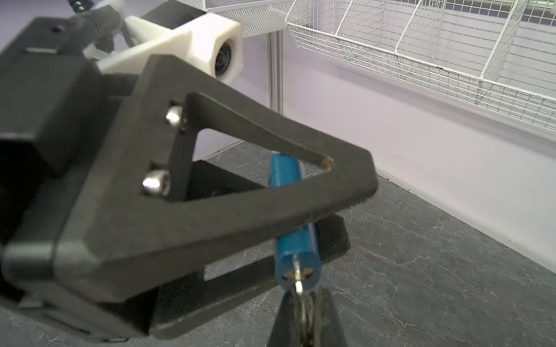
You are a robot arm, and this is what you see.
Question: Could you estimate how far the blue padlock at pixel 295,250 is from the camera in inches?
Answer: Around 3.7 inches

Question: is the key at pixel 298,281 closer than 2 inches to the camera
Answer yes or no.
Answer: No

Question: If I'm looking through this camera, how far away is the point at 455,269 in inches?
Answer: Around 19.4 inches

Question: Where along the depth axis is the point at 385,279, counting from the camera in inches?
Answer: Around 19.1 inches

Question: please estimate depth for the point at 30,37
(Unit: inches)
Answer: Around 3.3 inches

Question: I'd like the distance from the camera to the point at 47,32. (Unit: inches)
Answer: Around 3.4 inches

